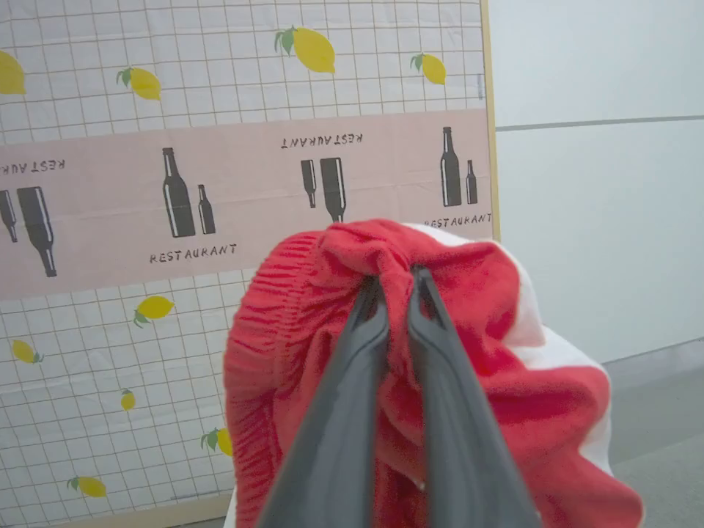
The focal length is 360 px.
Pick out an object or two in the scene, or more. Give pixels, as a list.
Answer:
- garment (488, 308)

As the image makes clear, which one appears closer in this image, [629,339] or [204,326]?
[204,326]

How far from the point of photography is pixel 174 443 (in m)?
0.876

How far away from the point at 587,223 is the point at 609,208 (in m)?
0.085

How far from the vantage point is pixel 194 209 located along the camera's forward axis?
778 mm

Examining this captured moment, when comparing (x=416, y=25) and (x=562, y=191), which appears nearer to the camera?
(x=416, y=25)

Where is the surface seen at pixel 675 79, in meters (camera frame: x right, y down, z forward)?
(1.010, -0.577, 0.982)

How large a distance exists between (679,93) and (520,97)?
57.1 centimetres

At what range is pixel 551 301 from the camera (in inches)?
42.32

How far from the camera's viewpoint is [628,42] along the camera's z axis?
3.097 ft

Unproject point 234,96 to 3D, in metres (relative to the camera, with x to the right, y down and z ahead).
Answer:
(-0.245, -0.350, 0.751)

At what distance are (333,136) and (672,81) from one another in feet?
3.590

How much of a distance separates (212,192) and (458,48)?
2.102ft

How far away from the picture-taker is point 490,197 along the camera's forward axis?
32.55 inches

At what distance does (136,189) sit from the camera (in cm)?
75.9

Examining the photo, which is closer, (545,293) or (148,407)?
(148,407)

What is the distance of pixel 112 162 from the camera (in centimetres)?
74.6

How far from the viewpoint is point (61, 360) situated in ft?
2.655
